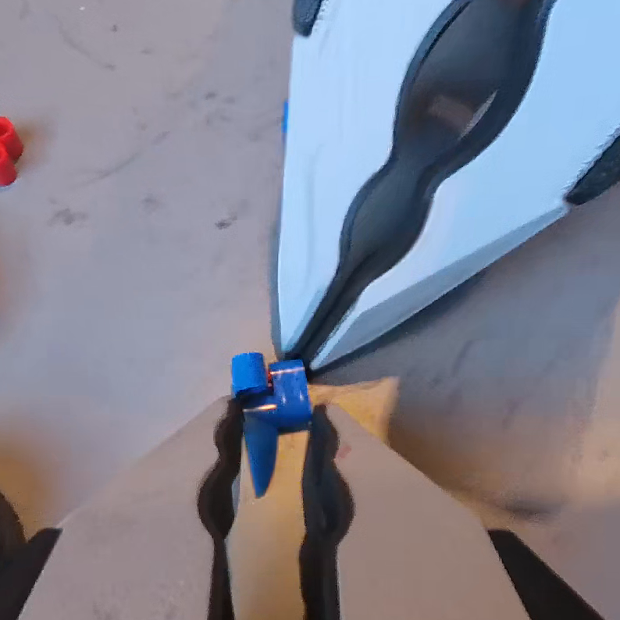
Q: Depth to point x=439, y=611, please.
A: 2.9 in.
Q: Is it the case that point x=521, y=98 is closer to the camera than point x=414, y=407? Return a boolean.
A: True
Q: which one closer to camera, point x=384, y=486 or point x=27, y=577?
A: Point x=27, y=577.
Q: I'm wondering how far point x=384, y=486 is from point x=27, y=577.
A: 2.2 in.
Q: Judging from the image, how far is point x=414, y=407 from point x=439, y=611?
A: 3.3 in.
